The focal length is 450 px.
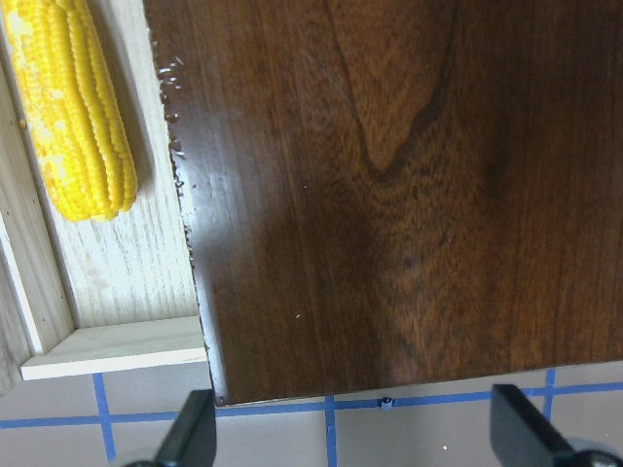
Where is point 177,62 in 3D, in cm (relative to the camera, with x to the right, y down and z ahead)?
(-6.1, -7.7, 20.0)

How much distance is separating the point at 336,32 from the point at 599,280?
0.18 meters

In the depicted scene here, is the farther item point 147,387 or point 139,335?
point 147,387

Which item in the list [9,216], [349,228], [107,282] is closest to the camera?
[349,228]

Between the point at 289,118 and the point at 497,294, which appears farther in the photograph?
the point at 497,294

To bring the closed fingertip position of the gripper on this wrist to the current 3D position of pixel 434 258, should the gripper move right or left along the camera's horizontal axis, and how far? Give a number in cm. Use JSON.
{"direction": "right", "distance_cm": 4.8}

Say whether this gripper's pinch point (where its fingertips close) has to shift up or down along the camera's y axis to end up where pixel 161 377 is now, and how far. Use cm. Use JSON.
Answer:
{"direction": "down", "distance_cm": 9.2}

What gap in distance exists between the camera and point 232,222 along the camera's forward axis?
0.22 meters

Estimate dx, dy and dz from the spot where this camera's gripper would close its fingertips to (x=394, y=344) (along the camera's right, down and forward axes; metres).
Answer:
(0.030, 0.000, 0.077)

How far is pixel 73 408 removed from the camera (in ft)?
1.57

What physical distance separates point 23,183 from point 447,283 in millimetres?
274

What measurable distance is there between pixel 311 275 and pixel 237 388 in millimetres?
75

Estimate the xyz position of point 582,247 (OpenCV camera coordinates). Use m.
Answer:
(0.136, 0.006, 0.228)

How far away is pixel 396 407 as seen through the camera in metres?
0.49

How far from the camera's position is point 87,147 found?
0.25m

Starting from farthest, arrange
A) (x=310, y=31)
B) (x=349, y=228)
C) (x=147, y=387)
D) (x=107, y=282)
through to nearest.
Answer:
(x=147, y=387) → (x=107, y=282) → (x=349, y=228) → (x=310, y=31)

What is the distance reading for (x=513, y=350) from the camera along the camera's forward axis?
0.24m

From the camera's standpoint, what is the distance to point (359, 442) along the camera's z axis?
1.645ft

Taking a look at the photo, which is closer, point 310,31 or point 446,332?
point 310,31

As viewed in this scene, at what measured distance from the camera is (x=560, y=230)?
225 mm

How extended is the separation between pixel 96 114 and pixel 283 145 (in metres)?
0.12

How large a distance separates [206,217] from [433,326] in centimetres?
12.8

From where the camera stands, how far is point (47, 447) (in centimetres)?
48.7

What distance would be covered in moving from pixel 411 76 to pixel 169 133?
0.11m

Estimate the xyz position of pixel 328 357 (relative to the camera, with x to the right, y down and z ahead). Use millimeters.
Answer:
(8, 64, 238)

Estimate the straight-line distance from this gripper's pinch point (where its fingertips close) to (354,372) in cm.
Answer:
8.2

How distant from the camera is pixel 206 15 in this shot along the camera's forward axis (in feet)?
0.64
